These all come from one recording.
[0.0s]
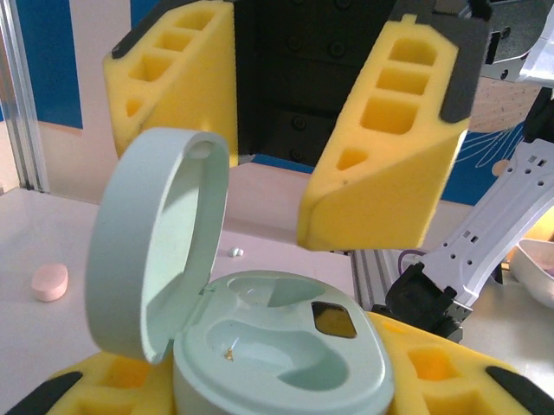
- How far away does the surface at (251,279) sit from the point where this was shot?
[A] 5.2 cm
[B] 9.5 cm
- [B] 9.5 cm
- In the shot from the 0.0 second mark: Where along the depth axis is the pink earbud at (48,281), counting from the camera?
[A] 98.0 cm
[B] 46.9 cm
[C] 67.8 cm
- [B] 46.9 cm
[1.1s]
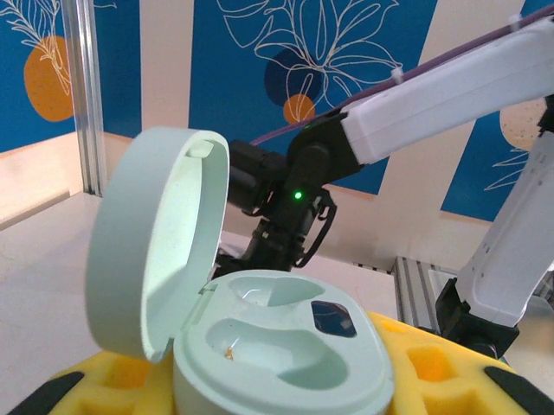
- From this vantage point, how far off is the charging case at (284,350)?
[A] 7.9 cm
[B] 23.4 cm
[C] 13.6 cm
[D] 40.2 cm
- [A] 7.9 cm
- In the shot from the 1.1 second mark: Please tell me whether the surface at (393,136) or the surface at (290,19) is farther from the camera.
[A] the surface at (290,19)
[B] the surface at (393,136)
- [A] the surface at (290,19)
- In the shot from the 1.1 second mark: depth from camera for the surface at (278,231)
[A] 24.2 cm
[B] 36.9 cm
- [B] 36.9 cm
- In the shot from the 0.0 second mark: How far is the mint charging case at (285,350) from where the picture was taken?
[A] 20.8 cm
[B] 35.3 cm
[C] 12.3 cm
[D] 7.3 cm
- [D] 7.3 cm
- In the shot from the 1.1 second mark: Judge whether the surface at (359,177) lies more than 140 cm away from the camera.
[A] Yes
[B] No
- [B] No
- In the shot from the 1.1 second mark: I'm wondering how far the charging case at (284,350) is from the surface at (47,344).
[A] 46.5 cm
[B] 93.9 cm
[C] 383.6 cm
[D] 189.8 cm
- [A] 46.5 cm
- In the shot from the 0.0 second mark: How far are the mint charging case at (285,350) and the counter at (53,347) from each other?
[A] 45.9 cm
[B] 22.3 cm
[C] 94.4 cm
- [A] 45.9 cm
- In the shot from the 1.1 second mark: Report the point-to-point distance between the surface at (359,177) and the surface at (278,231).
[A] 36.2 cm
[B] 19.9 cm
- [A] 36.2 cm
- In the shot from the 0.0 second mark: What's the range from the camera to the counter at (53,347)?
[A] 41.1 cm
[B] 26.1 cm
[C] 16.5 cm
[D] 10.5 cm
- [A] 41.1 cm
